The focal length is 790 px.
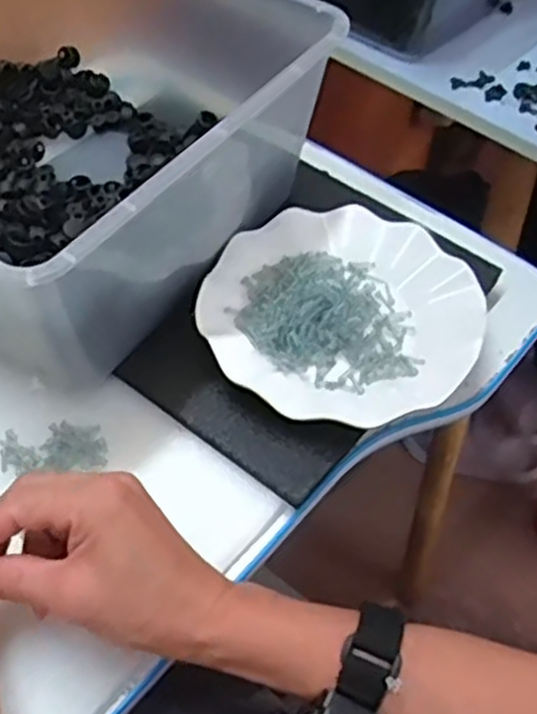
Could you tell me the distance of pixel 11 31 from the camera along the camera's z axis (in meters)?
0.67

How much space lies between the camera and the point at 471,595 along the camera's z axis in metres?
1.01

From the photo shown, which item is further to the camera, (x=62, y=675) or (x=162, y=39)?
(x=162, y=39)

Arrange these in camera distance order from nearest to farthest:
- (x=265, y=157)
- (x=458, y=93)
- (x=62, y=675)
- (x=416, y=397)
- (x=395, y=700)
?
(x=395, y=700) → (x=62, y=675) → (x=416, y=397) → (x=265, y=157) → (x=458, y=93)

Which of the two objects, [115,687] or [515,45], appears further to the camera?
[515,45]

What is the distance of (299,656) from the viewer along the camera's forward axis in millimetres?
373

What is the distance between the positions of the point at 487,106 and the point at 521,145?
47 millimetres

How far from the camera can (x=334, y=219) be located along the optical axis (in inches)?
22.67

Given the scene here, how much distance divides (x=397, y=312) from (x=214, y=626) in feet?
0.86

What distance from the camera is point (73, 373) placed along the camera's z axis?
19.12 inches

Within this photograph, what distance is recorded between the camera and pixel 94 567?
1.225 feet

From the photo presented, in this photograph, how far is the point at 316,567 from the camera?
1.12 m

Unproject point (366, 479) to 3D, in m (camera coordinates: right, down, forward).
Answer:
(0.146, 0.182, 1.156)

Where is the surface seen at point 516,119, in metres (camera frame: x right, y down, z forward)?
(0.195, -0.186, 0.614)

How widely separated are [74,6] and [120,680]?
1.754 feet

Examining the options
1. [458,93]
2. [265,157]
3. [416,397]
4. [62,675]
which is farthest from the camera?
[458,93]

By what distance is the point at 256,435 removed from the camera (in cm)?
49.0

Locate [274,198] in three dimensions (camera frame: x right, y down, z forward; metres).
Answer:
(0.005, -0.116, 0.583)

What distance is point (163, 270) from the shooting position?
20.20 inches

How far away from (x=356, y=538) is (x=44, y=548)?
2.532 ft

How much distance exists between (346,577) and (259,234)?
2.274 ft

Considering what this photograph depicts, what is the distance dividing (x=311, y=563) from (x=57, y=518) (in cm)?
78.7

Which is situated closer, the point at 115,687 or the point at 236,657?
the point at 236,657
